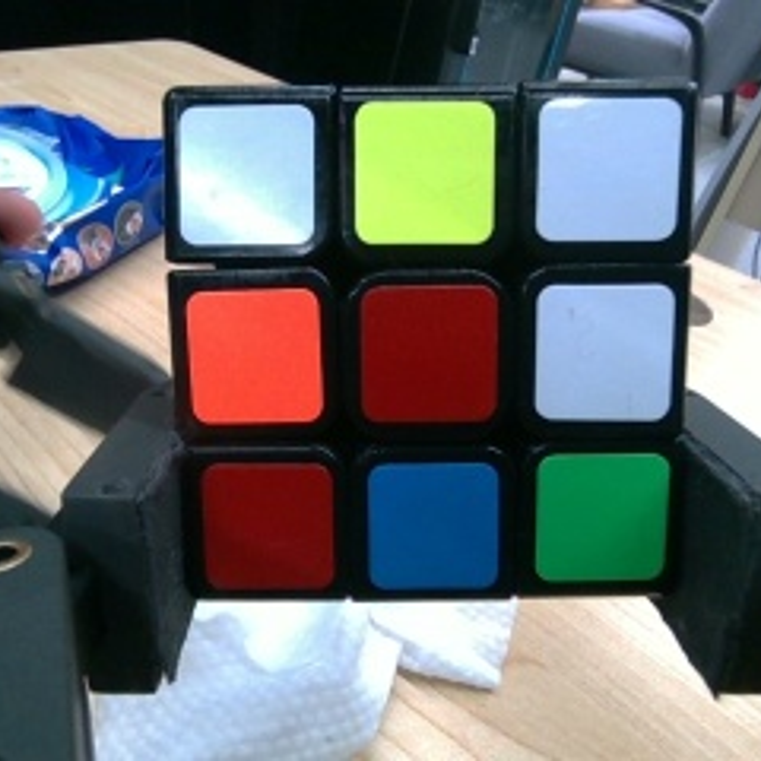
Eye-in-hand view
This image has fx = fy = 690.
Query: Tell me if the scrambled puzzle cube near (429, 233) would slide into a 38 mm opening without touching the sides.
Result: No.
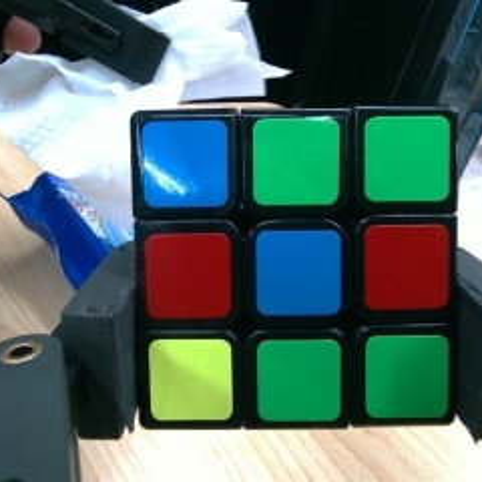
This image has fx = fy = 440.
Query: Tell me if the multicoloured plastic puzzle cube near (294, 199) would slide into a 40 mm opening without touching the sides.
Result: No.
